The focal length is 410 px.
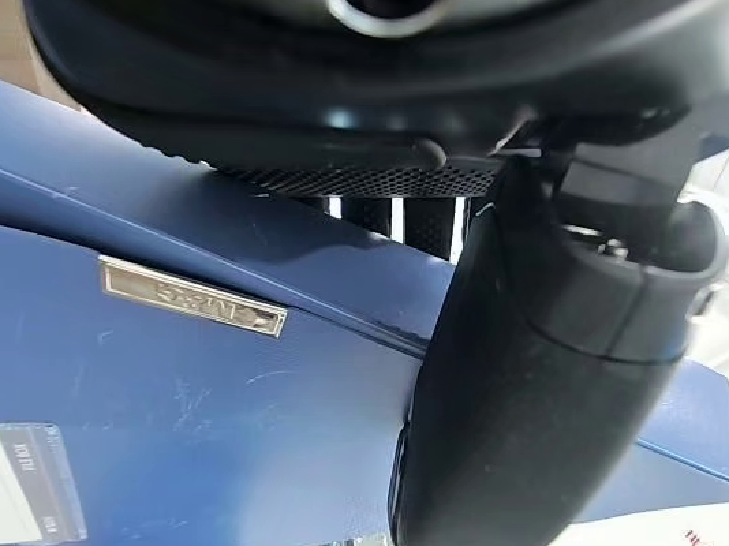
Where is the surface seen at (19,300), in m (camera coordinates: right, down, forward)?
(-0.073, 0.006, 0.095)

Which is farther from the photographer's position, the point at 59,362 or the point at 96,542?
the point at 96,542

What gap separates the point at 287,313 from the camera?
8.6 cm

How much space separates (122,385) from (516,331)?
0.324 feet

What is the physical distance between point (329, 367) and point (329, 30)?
2.74 inches

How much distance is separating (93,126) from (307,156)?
0.199ft

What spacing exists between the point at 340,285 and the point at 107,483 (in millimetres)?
117

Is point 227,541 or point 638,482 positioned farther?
point 227,541

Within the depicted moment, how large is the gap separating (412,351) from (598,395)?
0.041 meters

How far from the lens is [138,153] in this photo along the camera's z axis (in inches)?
3.65

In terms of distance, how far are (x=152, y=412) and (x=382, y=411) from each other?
6.2cm

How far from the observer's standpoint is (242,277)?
8.3 centimetres

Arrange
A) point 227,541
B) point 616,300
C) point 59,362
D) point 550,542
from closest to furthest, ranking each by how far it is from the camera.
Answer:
1. point 616,300
2. point 550,542
3. point 59,362
4. point 227,541

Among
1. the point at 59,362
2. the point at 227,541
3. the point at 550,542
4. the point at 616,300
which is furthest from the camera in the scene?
the point at 227,541

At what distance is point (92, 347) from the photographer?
0.102 metres

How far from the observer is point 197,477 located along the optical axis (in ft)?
0.456

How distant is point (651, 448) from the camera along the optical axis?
102 mm

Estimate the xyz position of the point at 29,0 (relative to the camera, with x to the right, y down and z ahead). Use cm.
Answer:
(-3.7, -3.0, 4.8)

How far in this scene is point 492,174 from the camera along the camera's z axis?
0.085 meters

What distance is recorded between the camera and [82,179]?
0.279 ft

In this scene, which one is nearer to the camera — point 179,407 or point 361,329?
point 361,329

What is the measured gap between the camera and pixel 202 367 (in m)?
0.102

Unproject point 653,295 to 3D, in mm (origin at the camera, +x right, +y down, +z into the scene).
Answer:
(36, 3, 48)
